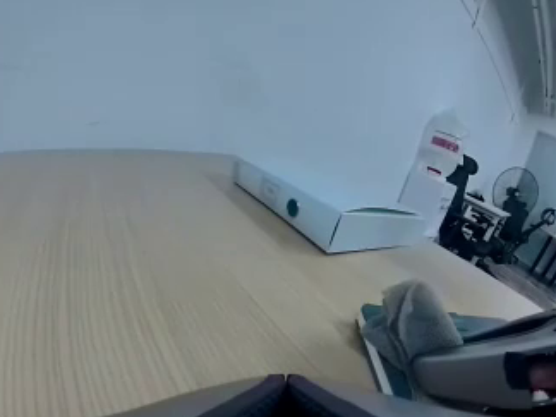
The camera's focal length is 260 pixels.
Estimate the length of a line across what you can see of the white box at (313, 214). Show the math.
Actual size ≈ 27.5 cm
Edges: (257, 198), (410, 243)
Size in the image = √((410 - 257)² + (243 - 198)²) = 159 px
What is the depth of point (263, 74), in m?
0.80
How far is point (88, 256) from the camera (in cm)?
20.9
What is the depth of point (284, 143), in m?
0.99
